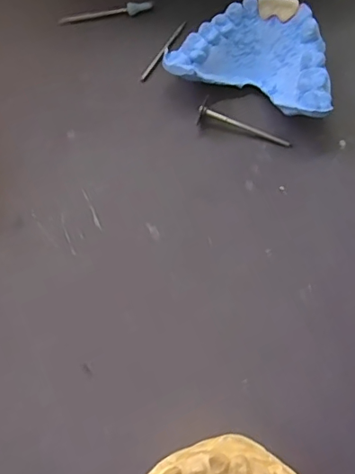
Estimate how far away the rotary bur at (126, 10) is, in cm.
26.2
